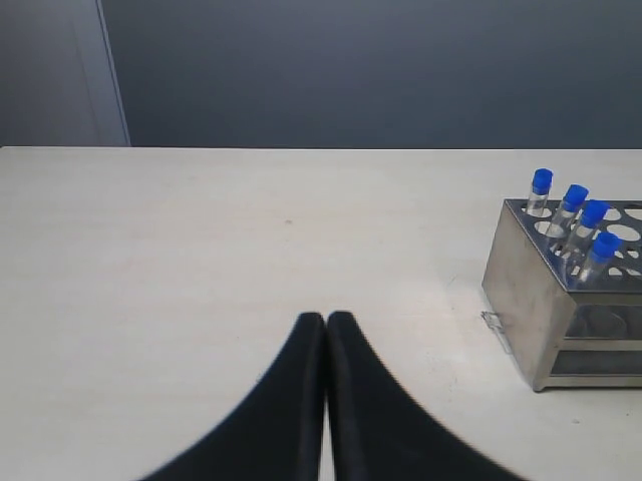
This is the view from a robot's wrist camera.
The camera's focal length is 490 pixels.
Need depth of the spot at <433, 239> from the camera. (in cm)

51.4 centimeters.

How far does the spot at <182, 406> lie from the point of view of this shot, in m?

0.333 meters.

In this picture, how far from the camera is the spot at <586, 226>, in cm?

33.4 centimeters.

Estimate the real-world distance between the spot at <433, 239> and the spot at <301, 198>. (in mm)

164 millimeters.

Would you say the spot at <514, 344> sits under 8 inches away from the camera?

No.

